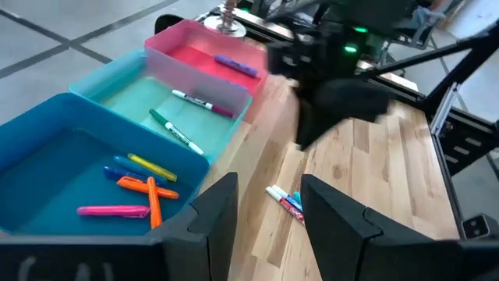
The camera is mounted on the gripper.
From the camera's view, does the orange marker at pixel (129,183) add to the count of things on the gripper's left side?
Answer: yes
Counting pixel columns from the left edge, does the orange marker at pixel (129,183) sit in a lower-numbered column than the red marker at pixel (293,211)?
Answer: yes
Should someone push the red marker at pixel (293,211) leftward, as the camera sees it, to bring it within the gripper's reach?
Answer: yes
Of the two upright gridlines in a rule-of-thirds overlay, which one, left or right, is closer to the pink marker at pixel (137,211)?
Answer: left
